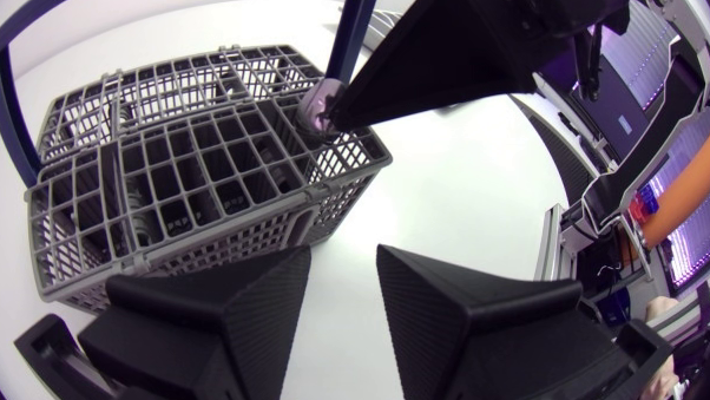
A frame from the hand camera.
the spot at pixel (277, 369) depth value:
6.8 centimeters
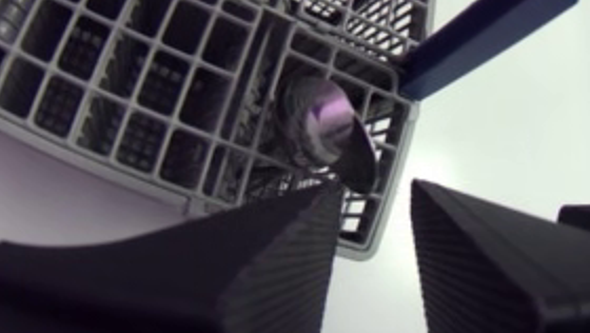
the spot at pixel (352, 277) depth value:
29.0 centimeters
